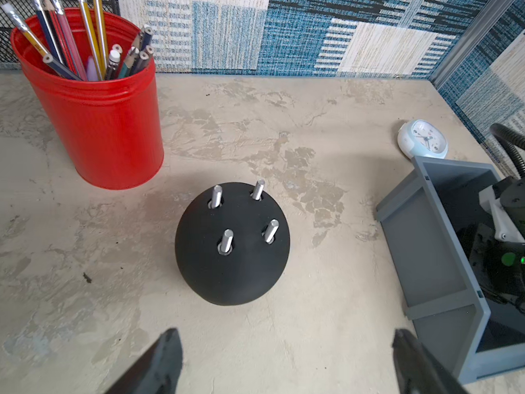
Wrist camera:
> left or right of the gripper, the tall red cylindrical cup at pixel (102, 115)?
Left
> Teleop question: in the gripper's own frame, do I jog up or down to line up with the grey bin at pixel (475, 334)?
Down
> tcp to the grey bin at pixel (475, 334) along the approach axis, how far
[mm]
122 millimetres
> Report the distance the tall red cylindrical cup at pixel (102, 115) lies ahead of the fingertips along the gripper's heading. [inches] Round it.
7 inches
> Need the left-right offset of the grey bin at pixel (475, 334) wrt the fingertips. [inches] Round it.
8 inches to the right
